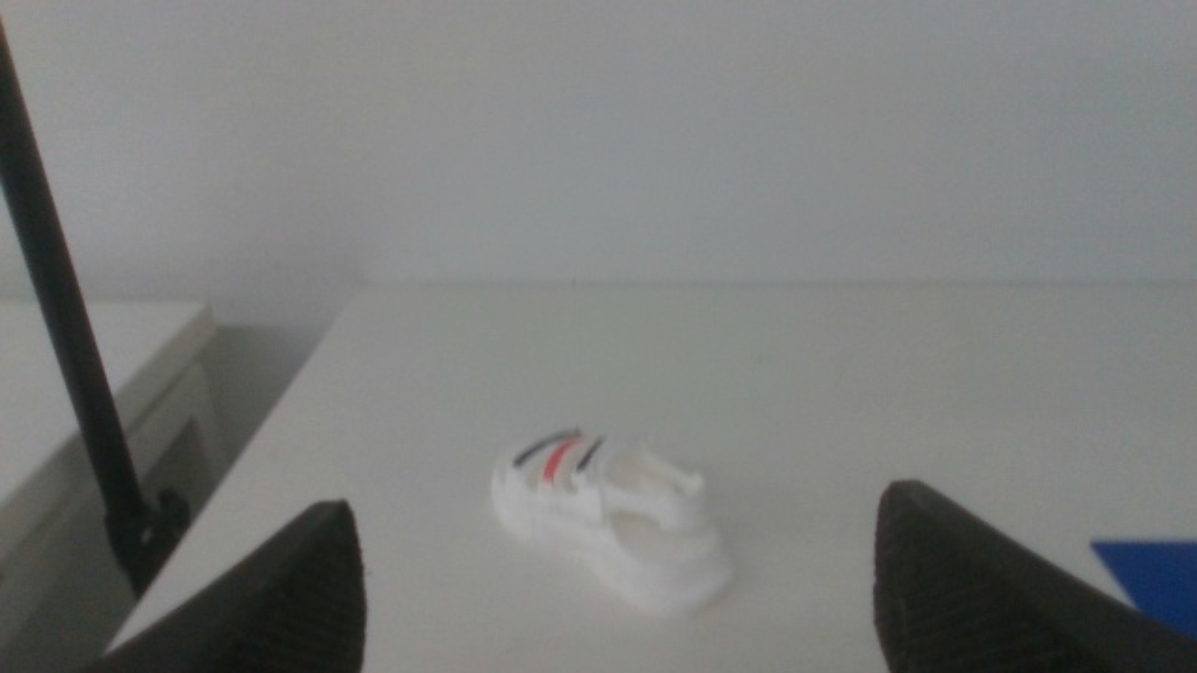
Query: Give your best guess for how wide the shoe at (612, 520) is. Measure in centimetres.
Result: 5.7 centimetres
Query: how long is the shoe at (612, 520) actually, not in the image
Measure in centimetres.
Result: 10.9 centimetres
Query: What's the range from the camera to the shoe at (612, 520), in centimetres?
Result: 36.1 centimetres
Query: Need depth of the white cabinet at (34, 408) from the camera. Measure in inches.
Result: 20.0 inches
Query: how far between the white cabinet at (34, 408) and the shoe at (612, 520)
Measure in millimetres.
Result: 377 millimetres
